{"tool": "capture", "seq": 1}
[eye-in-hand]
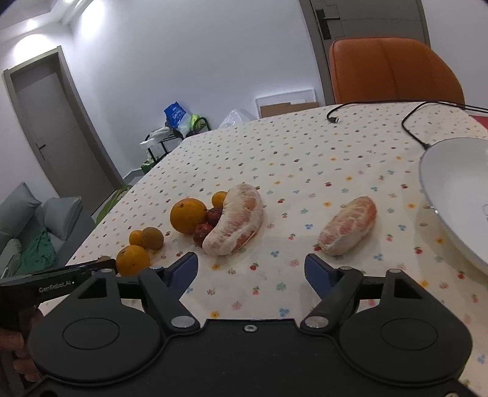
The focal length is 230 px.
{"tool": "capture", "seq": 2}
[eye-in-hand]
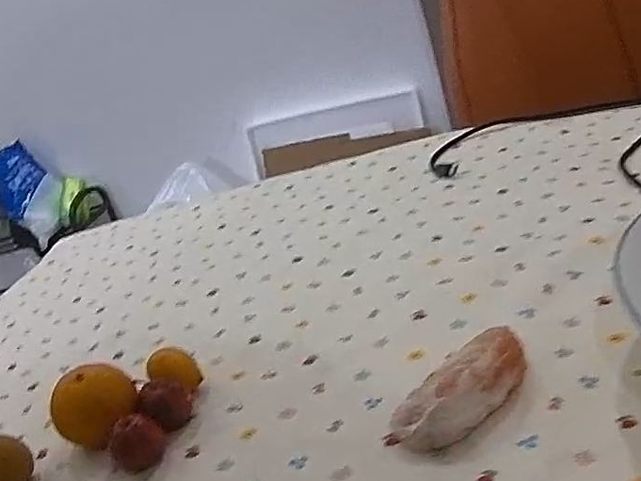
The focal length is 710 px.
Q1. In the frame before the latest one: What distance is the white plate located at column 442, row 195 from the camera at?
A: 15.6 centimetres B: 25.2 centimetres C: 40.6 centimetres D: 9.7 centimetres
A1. A

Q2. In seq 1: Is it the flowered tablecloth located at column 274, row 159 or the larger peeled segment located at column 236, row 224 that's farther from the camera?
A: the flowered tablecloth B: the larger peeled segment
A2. A

